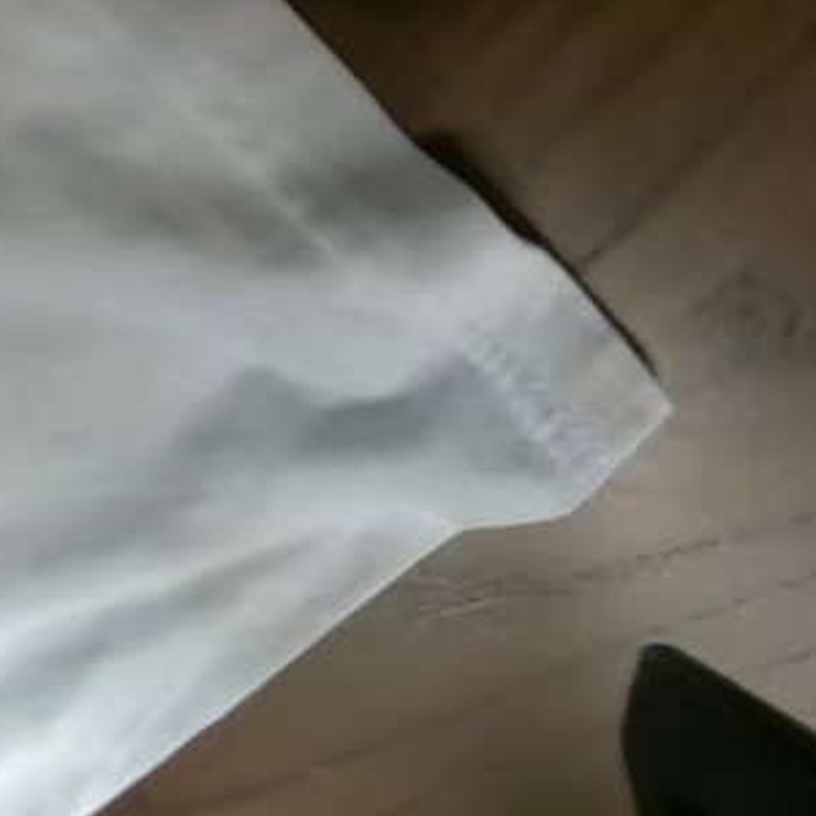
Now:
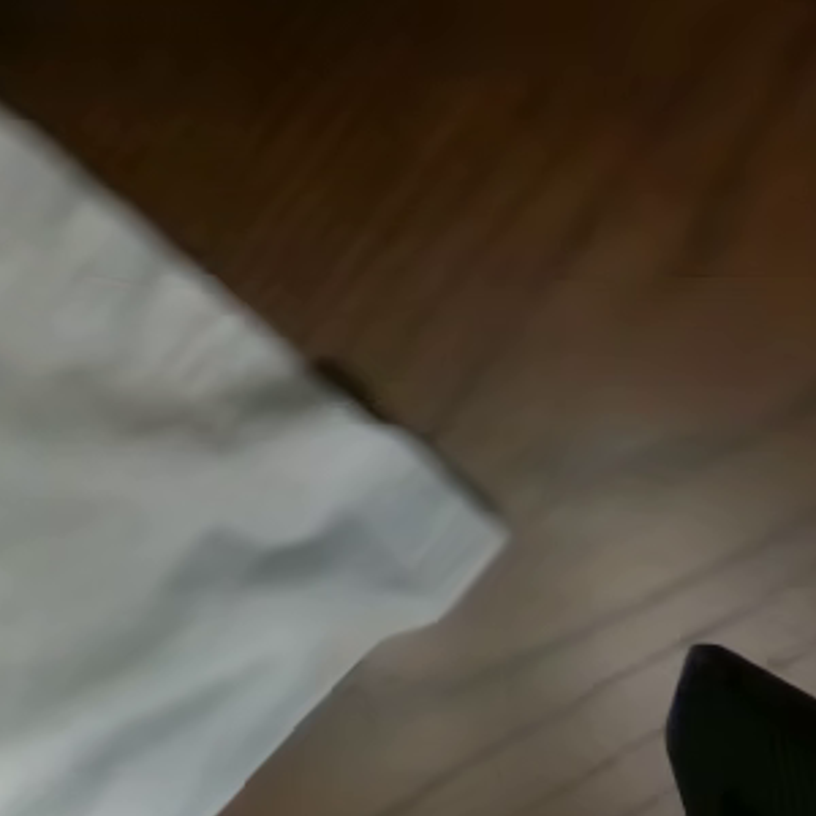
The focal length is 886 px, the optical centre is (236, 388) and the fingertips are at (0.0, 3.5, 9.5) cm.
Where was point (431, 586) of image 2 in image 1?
[557, 469]
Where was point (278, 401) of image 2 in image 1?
[369, 195]
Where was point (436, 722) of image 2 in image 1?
[516, 629]
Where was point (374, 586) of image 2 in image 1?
[468, 463]
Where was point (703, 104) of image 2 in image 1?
out of view
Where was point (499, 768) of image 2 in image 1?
[583, 684]
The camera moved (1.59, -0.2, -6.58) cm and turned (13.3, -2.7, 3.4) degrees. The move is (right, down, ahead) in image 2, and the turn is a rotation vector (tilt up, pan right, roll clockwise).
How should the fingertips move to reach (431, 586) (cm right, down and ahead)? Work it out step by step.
Match in image 1: (557, 469)
Lens distortion: small
With the camera's turn undone = (557, 469) rotated by (-13.3, 2.7, -3.4) degrees = (633, 666)
Shift in x = 633 − 431 = 202 px
Pixels from centre = 633 − 236 = 397 px
Depth = (focal length × move right − pixels from centre × move ahead) ÷ shift = (886 × 1.59 − 397 × (-6.58)) ÷ 202 = (1408.74 − (-2612.26)) ÷ 202 = 4021 ÷ 202 = 19.9 cm
Right of the camera = (x − centre x) × depth ÷ focal length = (431 − 236) × 19.9 ÷ 886 = 4.4 cm
Down from the camera = (y − centre y) × depth ÷ focal length = (586 − 388) × 19.9 ÷ 886 = 4.4 cm
From the fingertips = (right, down, depth) − fingertips = (4.4, 4.4, 19.9) − (0.0, 3.5, 9.5) = (4.4, 0.9, 10.4) cm
If I closed now, would that point be between the fingertips? no
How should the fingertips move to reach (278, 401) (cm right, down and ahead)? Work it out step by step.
Match in image 1: (369, 195)
Lens distortion: small
With the camera's turn undone = (369, 195) rotated by (-13.3, 2.7, -3.4) degrees = (403, 394)
Shift in x = 403 − 278 = 125 px
Pixels from centre = 403 − 236 = 167 px
Depth = (focal length × move right − pixels from centre × move ahead) ÷ shift = (886 × 1.59 − 167 × (-6.58)) ÷ 125 = (1408.74 − (-1098.86)) ÷ 125 = 2507.6 ÷ 125 = 20.1 cm
Right of the camera = (x − centre x) × depth ÷ focal length = (278 − 236) × 20.1 ÷ 886 = 1.0 cm
Down from the camera = (y − centre y) × depth ÷ focal length = (401 − 388) × 20.1 ÷ 886 = 0.3 cm
From the fingertips = (right, down, depth) − fingertips = (1.0, 0.3, 20.1) − (0.0, 3.5, 9.5) = (1.0, -3.2, 10.6) cm
If I closed now, would that point be between the fingertips? no
